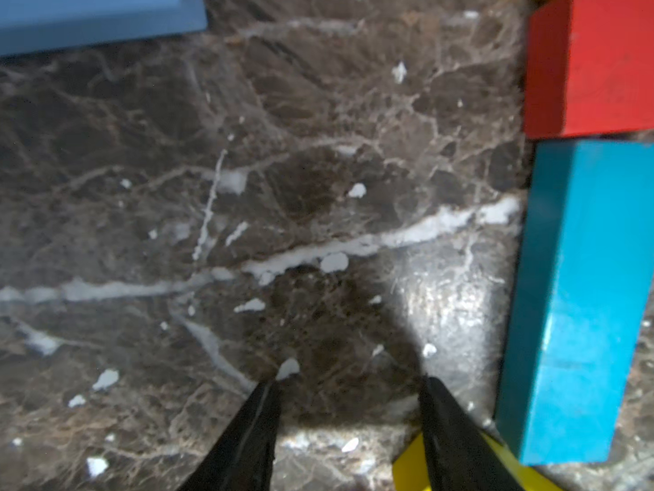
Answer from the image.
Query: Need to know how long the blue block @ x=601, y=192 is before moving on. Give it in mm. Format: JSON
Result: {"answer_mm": 87}
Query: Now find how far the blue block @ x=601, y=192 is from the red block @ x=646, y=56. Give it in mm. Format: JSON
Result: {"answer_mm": 29}
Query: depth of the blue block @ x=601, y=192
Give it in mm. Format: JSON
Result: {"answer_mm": 73}
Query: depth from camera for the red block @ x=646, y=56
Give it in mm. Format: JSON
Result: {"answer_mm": 67}
